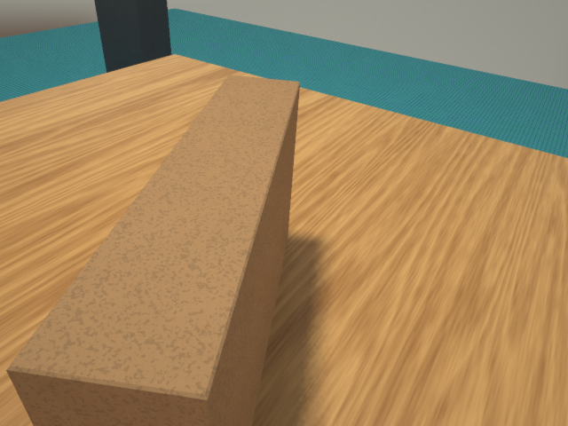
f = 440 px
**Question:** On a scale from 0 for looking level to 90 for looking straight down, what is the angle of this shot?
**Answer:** 35°.

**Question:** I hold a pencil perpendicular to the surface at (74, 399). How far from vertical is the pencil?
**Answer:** 90°.

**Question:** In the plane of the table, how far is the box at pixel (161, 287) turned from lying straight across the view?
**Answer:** 83°.

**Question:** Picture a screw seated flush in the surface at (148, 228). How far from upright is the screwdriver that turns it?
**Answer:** 0°.

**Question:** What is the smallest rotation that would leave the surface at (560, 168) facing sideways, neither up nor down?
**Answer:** 90°.

